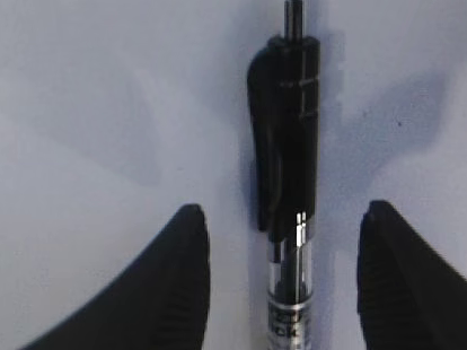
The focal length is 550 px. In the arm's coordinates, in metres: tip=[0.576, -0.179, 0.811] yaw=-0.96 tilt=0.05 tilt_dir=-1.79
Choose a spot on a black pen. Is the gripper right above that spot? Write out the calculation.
Black pen: at (290, 125)
Going straight down, the gripper lands at: (279, 199)
Error right in the picture ≈ 0.002 m
Error up in the picture ≈ 0.019 m
Picture right, in the arm's axes = (cos(yaw), sin(yaw)) = (cos(-0.96), sin(-0.96)) = (0.574, -0.819)
Picture up, in the arm's axes = (-sin(yaw), cos(yaw)) = (0.819, 0.574)
Move = error right · picture right + error up · picture up = 0.002 · (0.574, -0.819) + 0.019 · (0.819, 0.574) = (0.017, 0.009) m
New position = tip + move = (0.576, -0.179) + (0.017, 0.009) = (0.593, -0.170) m
Distance to move = √(0.017² + 0.009²) = 0.019 m
Lined up (within 0.02 m)? 0.019 < 0.02, so yes
